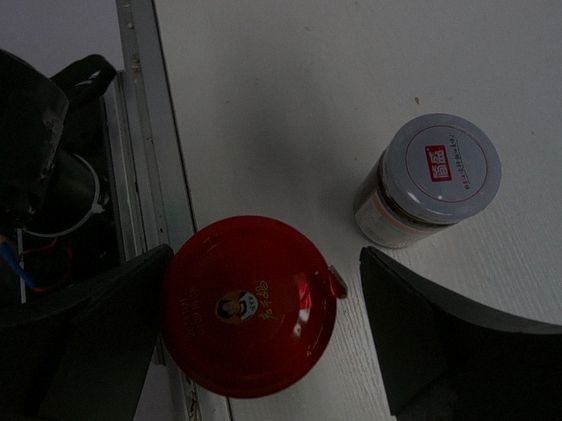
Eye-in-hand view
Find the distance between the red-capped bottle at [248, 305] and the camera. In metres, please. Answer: 0.124 meters.
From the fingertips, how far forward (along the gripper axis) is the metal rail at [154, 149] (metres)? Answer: 0.149 meters or so.
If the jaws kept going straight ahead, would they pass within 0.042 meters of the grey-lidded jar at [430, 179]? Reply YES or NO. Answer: NO
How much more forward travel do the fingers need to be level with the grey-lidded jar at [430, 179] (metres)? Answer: Estimated 0.047 meters.
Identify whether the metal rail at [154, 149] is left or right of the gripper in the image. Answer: Left, as far as I can tell.
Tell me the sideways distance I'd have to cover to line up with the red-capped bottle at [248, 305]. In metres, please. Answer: It comes to 0.005 meters left.
